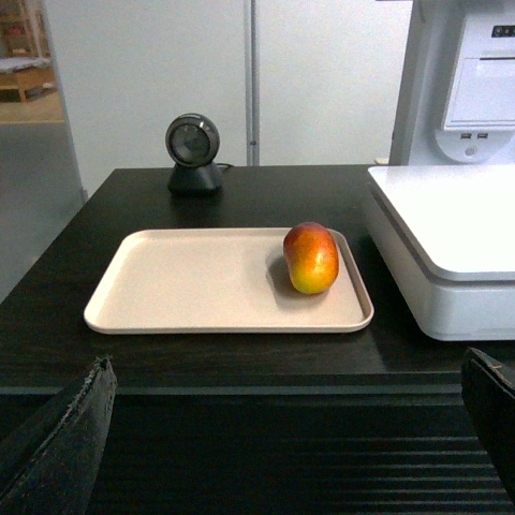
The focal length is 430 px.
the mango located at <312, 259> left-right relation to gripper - right
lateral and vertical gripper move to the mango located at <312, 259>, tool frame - 6.5 centimeters to the right, then 15.8 centimeters down
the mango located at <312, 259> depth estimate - 46.3 centimeters
